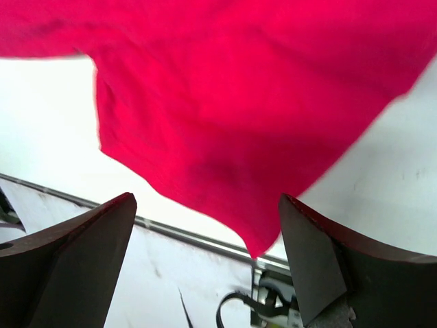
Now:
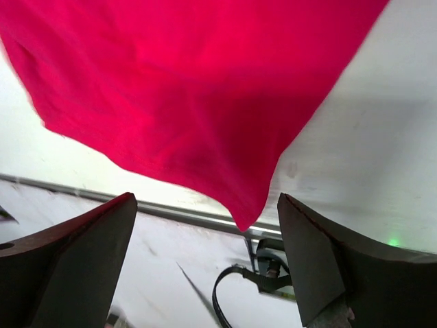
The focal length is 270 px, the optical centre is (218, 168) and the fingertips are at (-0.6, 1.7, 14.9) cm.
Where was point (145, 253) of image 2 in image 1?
[150, 274]
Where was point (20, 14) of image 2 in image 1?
[120, 69]
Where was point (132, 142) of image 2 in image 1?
[175, 174]
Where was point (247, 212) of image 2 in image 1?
[259, 239]
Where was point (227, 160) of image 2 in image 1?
[252, 197]
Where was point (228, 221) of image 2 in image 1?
[239, 251]
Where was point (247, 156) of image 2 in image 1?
[269, 195]
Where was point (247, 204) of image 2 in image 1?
[262, 236]
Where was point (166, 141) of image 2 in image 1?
[204, 175]
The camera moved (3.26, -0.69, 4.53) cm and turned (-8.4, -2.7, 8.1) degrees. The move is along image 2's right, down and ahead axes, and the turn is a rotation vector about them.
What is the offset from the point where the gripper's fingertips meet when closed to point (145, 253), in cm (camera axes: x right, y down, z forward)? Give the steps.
Same point in image 1: (150, 274)
Lens distortion: small
Without the rotation = (150, 274) rotated by (8.4, 2.7, -8.1) degrees = (178, 237)
Disparity in x = 178 − 145 = 33 px
Pixels from centre = 178 − 218 = -40 px
Depth = (focal length × move right − pixels from centre × move ahead) / disparity = (270 × 3.26 − (-40) × 4.53) / 33 = (880.2 − (-181.2)) / 33 = 1061.4 / 33 = 32.2 cm
Right of the camera = (x − centre x) × depth / focal length = (145 − 218) × 32.2 / 270 = -8.7 cm
Down from the camera = (y − centre y) × depth / focal length = (253 − 168) × 32.2 / 270 = 10.1 cm
From the fingertips = (right, down, depth) − fingertips = (-8.7, 10.1, 32.2) − (-0.6, 1.7, 14.9) = (-8.1, 8.4, 17.3) cm
Between the fingers? no
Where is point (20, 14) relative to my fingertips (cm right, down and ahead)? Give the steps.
Same point in image 1: (120, 69)
Lens distortion: small
Without the rotation = (120, 69) rotated by (8.4, 2.7, -8.1) degrees = (112, 39)
Disparity in x = 112 − 20 = 92 px
Pixels from centre = 112 − 218 = -106 px
Depth = (focal length × move right − pixels from centre × move ahead) / disparity = (270 × 3.26 − (-106) × 4.53) / 92 = (880.2 − (-480.18)) / 92 = 1360.38 / 92 = 14.8 cm
Right of the camera ≈ -11.0 cm
Down from the camera ≈ -8.6 cm
From the fingertips = (right, down, depth) − fingertips = (-11.0, -8.6, 14.8) − (-0.6, 1.7, 14.9) = (-10.4, -10.3, -0.1) cm
Between the fingers? no
